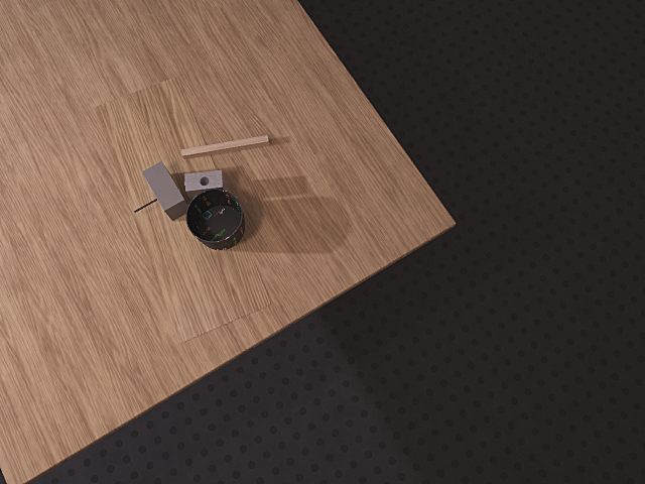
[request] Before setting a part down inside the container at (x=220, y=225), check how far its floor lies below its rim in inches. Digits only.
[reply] 3
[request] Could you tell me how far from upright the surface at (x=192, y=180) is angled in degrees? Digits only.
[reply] 90
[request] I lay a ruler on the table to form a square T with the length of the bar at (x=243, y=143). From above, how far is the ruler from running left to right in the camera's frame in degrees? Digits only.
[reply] 79
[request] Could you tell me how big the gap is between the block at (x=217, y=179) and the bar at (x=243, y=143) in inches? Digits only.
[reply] 3
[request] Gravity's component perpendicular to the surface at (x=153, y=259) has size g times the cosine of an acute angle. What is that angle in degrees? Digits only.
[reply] 1
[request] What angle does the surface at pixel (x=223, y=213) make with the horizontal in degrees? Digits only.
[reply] 0
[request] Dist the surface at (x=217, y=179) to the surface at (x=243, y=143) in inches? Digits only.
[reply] 5
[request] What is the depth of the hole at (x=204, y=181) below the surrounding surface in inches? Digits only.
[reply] 1
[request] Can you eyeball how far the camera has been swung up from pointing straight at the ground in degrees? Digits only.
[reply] 16
